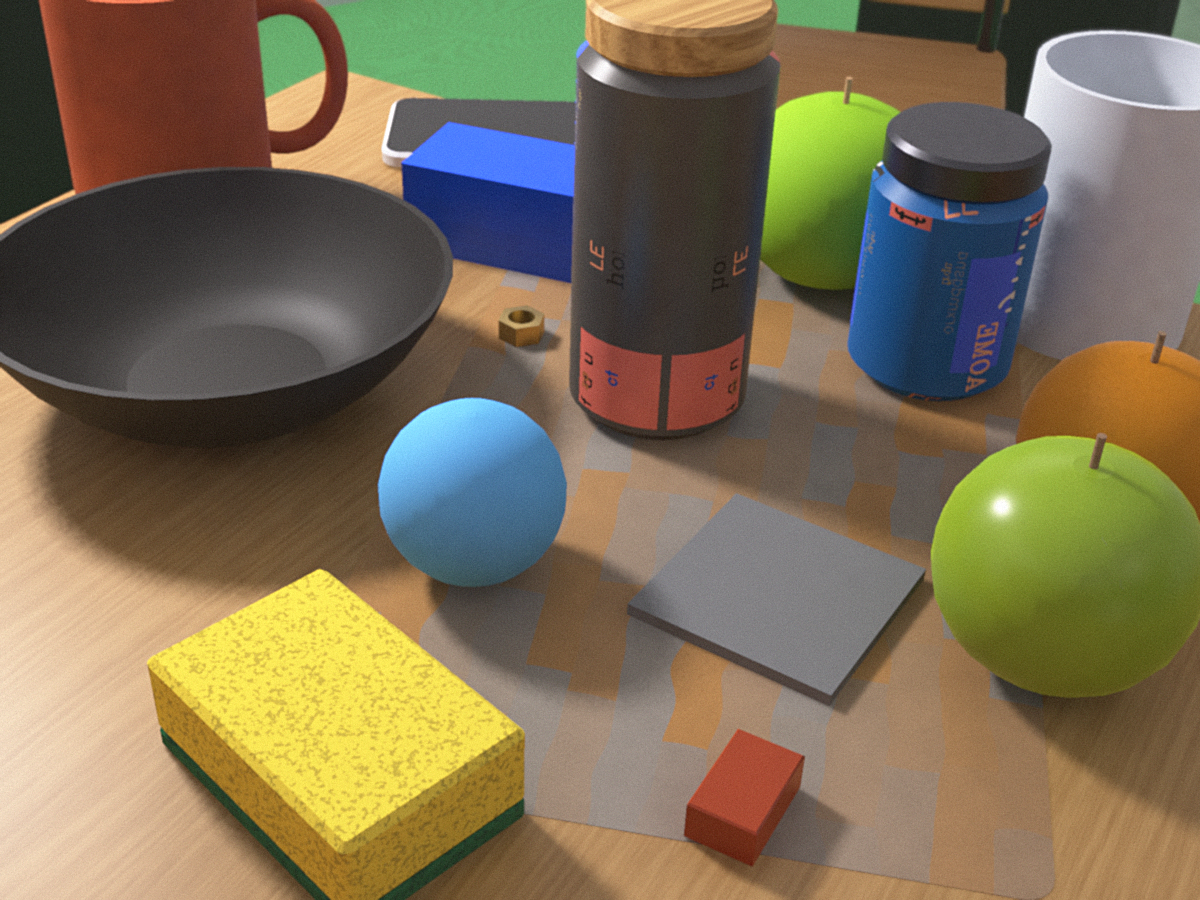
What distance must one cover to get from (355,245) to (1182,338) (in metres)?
0.330

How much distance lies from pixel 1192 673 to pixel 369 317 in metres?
0.312

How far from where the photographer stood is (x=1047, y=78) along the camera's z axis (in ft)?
1.788

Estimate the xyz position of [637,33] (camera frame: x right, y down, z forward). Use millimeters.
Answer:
(11, -123, 446)

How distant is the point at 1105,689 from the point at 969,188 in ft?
0.592

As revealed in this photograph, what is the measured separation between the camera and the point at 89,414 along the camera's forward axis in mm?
473

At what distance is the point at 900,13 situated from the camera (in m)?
2.794

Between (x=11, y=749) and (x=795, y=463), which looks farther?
(x=795, y=463)

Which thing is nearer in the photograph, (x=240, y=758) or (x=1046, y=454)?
(x=240, y=758)

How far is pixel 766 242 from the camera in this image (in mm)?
596

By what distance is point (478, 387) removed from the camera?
554mm

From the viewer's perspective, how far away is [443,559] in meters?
0.435

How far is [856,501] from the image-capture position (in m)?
0.505

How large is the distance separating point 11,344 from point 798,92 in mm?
1657

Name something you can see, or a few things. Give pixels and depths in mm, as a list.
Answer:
- bowl (216, 301): 585 mm
- jar (948, 249): 515 mm

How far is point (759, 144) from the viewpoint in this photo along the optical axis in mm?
473

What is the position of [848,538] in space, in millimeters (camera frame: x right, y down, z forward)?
(79, 28, 481)
